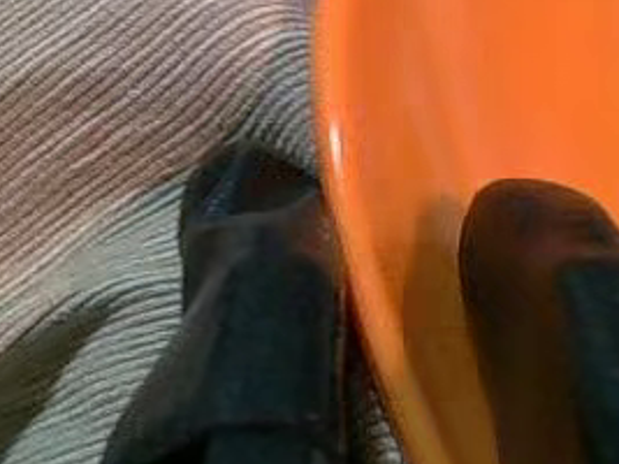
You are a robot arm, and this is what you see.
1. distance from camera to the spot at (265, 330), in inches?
2.8
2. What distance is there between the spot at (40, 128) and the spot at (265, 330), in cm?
5.5
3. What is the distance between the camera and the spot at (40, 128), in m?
0.113
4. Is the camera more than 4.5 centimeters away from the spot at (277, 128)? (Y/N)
Y
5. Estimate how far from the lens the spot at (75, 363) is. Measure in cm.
11.0
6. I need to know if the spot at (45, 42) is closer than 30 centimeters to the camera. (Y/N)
Y
